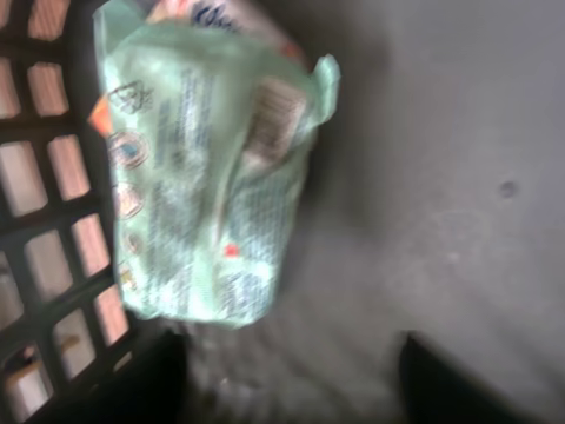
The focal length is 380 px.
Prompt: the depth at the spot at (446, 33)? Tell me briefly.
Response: Around 6 inches.

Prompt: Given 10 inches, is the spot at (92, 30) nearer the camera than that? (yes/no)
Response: yes

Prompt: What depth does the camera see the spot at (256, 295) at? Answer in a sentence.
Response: That's 5 inches.

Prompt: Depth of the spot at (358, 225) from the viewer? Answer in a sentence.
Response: It's about 7 inches away.

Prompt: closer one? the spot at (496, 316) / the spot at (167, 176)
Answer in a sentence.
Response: Pretty sure it's the spot at (167, 176).

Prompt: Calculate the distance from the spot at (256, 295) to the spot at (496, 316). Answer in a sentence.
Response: The distance is about 4 inches.

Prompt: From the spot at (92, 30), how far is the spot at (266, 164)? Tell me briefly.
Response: Best guess: 4 inches.

